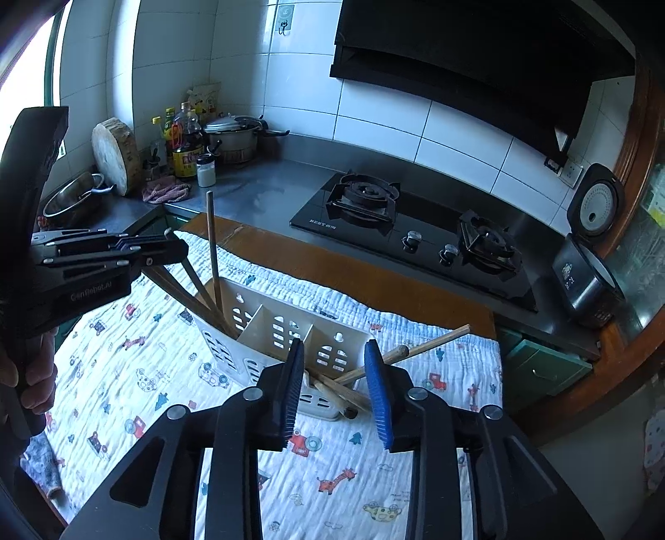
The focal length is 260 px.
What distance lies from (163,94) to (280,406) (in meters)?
1.165

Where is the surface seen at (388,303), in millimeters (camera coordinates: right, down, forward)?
(111, 40, 487)

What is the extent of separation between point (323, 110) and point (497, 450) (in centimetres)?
105.8

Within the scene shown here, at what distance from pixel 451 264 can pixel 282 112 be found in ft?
2.850

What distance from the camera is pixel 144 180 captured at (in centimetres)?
67.0

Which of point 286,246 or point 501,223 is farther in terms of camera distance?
point 501,223

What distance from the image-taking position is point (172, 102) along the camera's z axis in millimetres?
702

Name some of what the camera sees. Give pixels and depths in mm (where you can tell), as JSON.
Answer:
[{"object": "caddy", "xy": [286, 328], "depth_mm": 293}, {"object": "white printed cloth", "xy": [136, 365], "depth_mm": 303}, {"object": "two-burner gas hob", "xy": [415, 236], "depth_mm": 641}, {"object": "rice cooker", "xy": [586, 274]}, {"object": "lidded pot", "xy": [231, 136], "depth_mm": 784}, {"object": "wooden worktop", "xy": [361, 269], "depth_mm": 549}]

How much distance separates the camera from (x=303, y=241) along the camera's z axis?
1.929 feet

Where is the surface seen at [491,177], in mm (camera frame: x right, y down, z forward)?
(611, -403, 775)

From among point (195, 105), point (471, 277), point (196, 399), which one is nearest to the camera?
point (196, 399)

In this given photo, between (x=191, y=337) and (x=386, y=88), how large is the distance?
0.945 m

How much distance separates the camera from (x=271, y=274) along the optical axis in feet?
1.594

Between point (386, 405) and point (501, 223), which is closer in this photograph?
point (386, 405)

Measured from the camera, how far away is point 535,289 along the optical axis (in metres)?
0.629

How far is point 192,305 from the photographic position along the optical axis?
218 mm

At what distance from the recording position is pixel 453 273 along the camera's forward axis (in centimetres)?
60.6

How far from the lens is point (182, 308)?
1.312 feet
